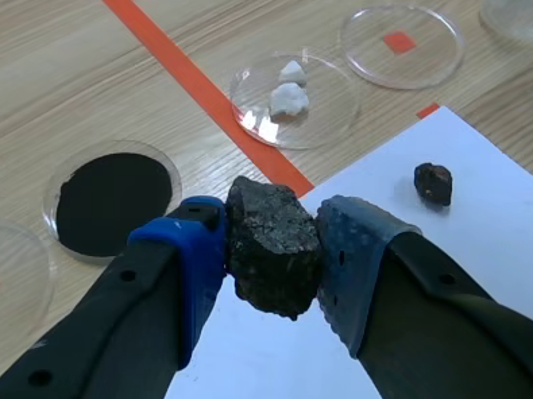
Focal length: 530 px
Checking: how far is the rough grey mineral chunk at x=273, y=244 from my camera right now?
The camera is 13.7 centimetres from the rough grey mineral chunk at x=273, y=244.

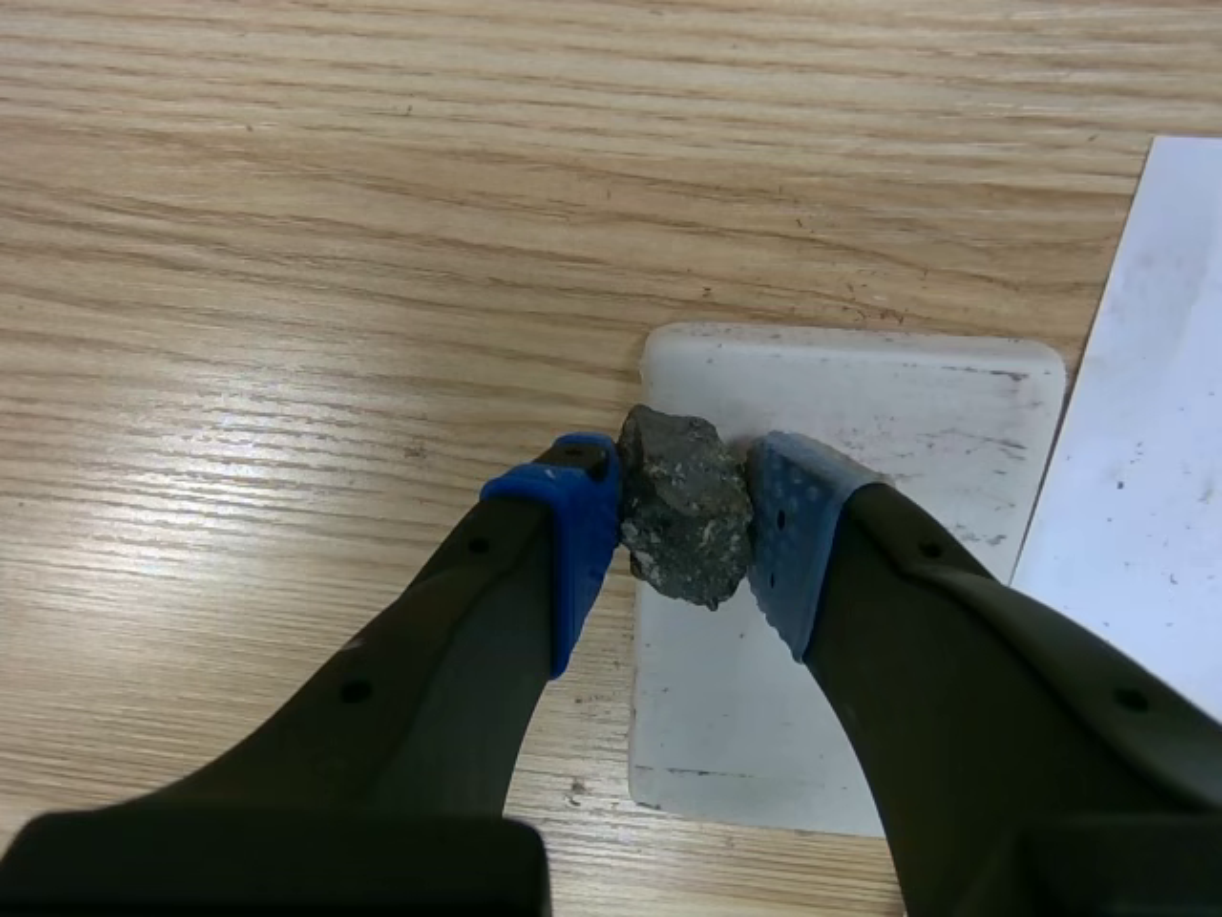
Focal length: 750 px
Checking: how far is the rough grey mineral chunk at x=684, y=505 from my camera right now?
The camera is 12.8 centimetres from the rough grey mineral chunk at x=684, y=505.

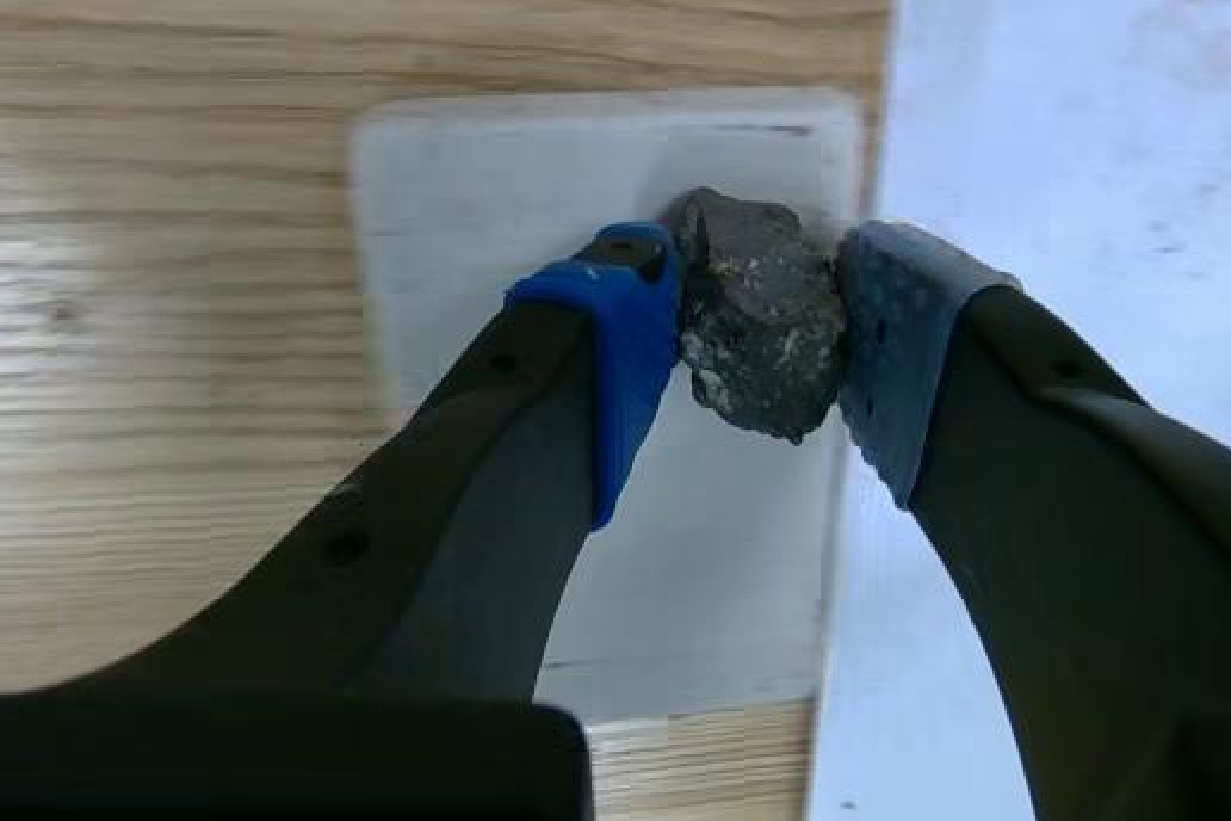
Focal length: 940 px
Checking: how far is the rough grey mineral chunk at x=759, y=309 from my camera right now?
The camera is 13.0 centimetres from the rough grey mineral chunk at x=759, y=309.

